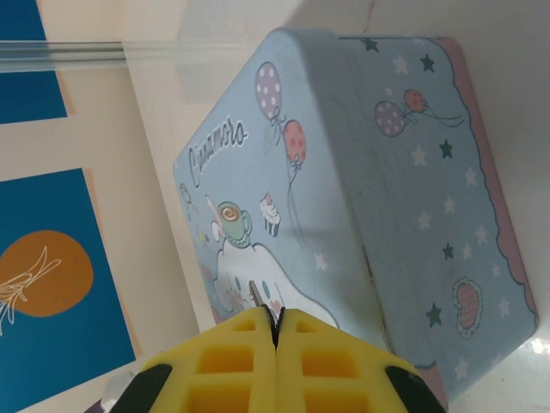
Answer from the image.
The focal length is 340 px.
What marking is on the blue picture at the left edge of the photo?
It has an orange circle with pale, plant-like lines drawn over it.

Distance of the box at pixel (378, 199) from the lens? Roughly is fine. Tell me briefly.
The depth of the box at pixel (378, 199) is 93 millimetres.

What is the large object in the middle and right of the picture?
A decorated light blue box

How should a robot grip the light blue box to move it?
Hold it gently by opposite sides

